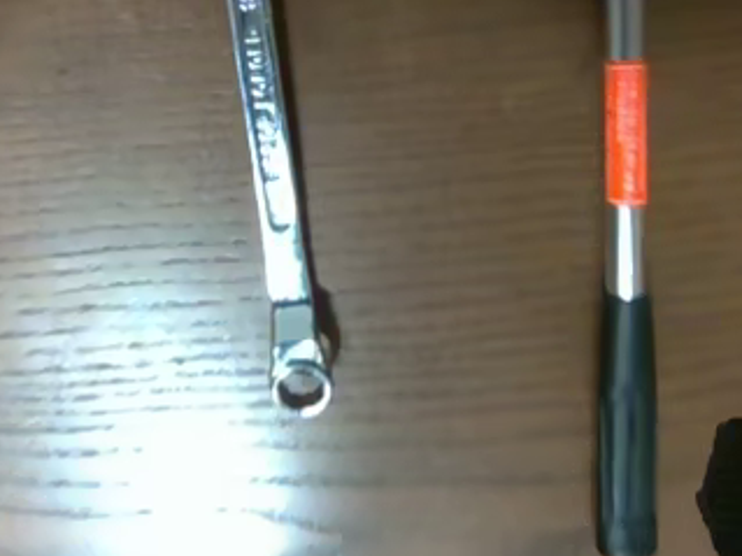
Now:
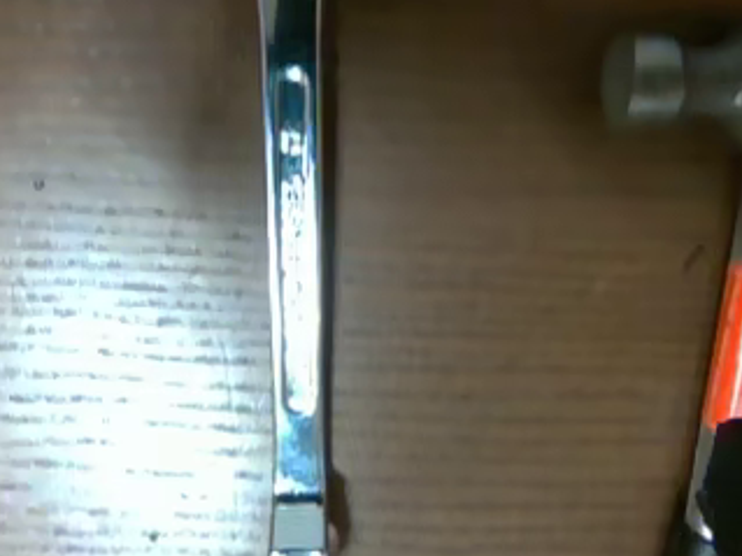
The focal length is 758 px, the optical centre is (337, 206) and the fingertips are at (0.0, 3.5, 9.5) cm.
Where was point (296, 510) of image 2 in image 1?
[289, 311]
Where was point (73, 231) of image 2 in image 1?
[89, 107]
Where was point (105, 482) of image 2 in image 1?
[137, 318]
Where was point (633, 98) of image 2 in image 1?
out of view
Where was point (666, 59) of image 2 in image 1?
out of view
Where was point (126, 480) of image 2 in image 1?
[153, 314]
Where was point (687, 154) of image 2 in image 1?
out of view
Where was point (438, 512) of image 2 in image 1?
[408, 314]
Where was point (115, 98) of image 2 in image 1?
out of view
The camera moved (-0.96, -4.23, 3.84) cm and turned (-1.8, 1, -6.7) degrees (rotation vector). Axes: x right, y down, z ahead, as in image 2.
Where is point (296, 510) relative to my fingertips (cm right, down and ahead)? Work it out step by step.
Match in image 1: (289, 311)
Lens distortion: small
Without the rotation = (289, 311) rotated by (1.8, -1, 6.7) degrees = (265, 280)
Disparity in y = 280 - 510 = -230 px
Pixels from centre = 280 - 206 = 74 px
Depth = (focal length * move down - pixels from centre * move ahead) / disparity = (758 * (-4.23) - 74 * 3.84) / (-230) = (-3206.34 - 284.16) / (-230) = -3490.5 / (-230) = 15.2 cm
Right of the camera = (x - centre x) * depth / focal length = (296 - 337) * 15.2 / 758 = -0.8 cm
Down from the camera = (y - centre y) * depth / focal length = (510 - 206) * 15.2 / 758 = 6.1 cm
From the fingertips = (right, down, depth) - fingertips = (-0.8, 6.1, 15.2) - (0.0, 3.5, 9.5) = (-0.8, 2.6, 5.7) cm
Between the fingers? no
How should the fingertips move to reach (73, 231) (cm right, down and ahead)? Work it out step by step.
Match in image 1: (89, 107)
Lens distortion: small
Without the rotation = (89, 107) rotated by (1.8, -1, 6.7) degrees = (88, 53)
Disparity in y = 53 - 231 = -178 px
Pixels from centre = 53 - 206 = -153 px
Depth = (focal length * move down - pixels from centre * move ahead) / disparity = (758 * (-4.23) - (-153) * 3.84) / (-178) = (-3206.34 - (-587.52)) / (-178) = -2618.82 / (-178) = 14.7 cm
Right of the camera = (x - centre x) * depth / focal length = (73 - 337) * 14.7 / 758 = -5.1 cm
Down from the camera = (y - centre y) * depth / focal length = (231 - 206) * 14.7 / 758 = 0.5 cm
From the fingertips = (right, down, depth) - fingertips = (-5.1, 0.5, 14.7) - (0.0, 3.5, 9.5) = (-5.1, -3.0, 5.2) cm
Between the fingers? no
